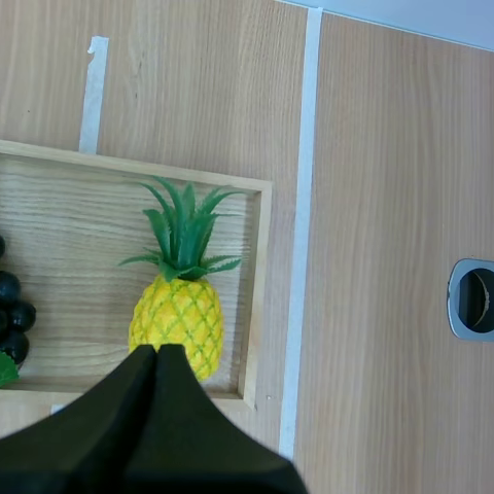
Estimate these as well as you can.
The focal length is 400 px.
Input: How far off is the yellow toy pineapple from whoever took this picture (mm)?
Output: 225
